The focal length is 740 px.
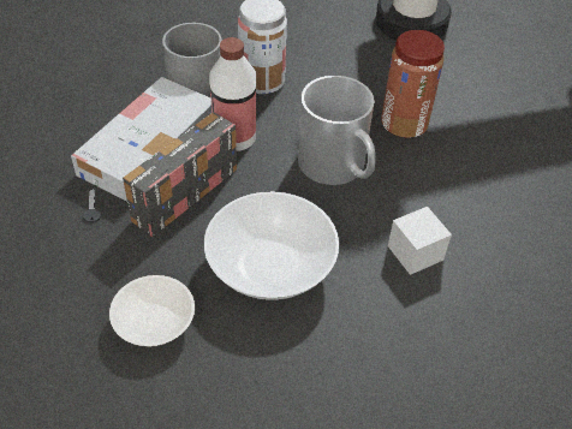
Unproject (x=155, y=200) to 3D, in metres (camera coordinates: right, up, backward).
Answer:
(-0.155, 0.017, -0.881)

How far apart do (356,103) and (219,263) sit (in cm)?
28.9

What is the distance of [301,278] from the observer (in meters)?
0.878

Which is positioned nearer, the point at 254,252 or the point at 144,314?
the point at 144,314

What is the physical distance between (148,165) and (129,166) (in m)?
0.068

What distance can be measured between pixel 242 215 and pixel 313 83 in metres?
0.196

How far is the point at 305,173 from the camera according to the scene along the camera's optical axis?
99.4 cm

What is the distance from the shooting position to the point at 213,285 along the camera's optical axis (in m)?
0.874

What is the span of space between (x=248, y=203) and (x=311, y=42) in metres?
0.392

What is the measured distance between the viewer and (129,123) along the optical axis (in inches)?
39.22

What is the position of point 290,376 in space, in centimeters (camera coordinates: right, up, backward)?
(0.5, -17.5, -79.9)

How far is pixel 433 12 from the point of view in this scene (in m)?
1.188

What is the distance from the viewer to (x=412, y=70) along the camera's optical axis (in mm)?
956

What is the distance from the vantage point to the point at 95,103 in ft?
3.530

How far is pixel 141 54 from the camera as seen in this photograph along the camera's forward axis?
1.153m

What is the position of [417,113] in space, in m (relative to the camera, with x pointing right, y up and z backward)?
(0.179, 0.137, -1.009)

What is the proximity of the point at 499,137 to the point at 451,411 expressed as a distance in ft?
1.450

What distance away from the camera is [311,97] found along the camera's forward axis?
97.0 centimetres

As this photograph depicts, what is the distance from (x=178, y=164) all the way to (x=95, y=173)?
0.428ft
